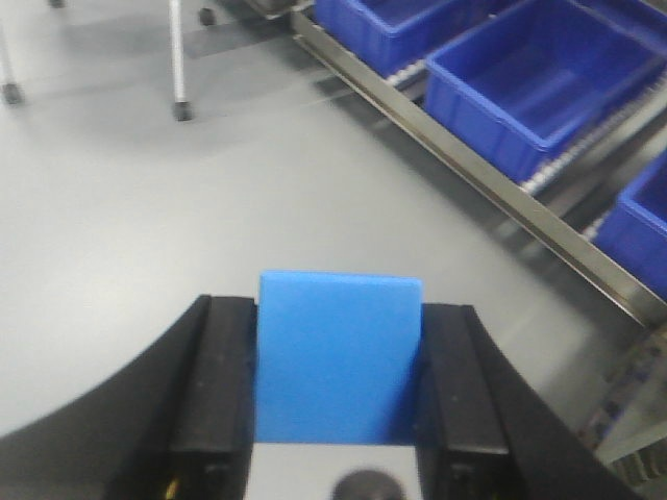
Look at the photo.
Measured point to point, the blue bin at pixel (x=522, y=83) and the bright blue block at pixel (x=339, y=341) are 2.12 meters apart.
Measured across, the bright blue block at pixel (x=339, y=341) comes to 0.03 meters.
The bright blue block at pixel (x=339, y=341) has a depth from the camera of 0.10 meters.
Of the perforated metal post at pixel (x=181, y=106) and the blue bin at pixel (x=522, y=83), the camera is farther from the blue bin.
